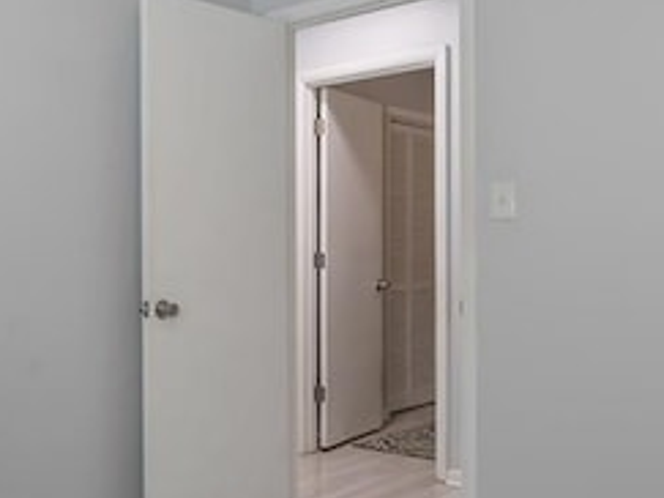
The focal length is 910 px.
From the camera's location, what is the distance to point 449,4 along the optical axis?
183 inches

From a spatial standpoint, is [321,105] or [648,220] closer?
[648,220]

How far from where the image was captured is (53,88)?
293 cm

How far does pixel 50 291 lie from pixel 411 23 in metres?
2.54

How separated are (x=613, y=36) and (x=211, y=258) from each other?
4.79 ft

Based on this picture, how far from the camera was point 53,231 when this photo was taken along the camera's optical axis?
292 cm

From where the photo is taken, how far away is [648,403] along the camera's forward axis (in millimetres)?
2948

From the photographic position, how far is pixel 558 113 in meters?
3.10

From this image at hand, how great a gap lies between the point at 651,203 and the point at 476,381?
0.78 m

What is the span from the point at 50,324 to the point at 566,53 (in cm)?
185

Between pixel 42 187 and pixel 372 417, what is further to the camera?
pixel 372 417

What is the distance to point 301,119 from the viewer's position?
5.01 meters

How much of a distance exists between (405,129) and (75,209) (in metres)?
3.43

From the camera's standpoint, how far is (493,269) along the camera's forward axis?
320 centimetres

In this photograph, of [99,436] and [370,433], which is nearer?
[99,436]

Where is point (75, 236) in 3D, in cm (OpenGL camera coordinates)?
(-87, 5, -300)

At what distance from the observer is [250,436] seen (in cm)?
349

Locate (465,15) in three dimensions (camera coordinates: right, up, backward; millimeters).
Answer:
(422, 779, -3288)

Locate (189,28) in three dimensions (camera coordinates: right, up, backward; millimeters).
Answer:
(-517, 785, -3276)

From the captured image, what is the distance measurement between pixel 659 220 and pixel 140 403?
1.77 metres

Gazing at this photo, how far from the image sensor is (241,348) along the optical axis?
3474 mm
